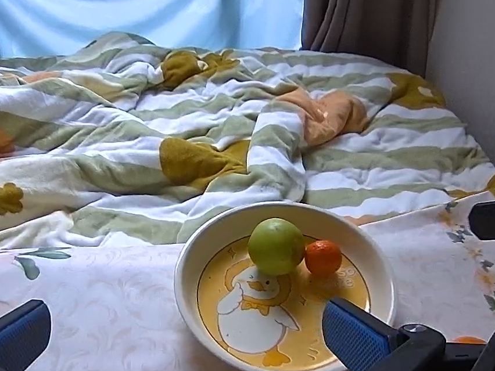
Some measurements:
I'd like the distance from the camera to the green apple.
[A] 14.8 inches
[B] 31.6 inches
A
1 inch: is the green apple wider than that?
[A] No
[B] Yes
B
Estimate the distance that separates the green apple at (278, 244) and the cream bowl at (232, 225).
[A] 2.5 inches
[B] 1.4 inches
A
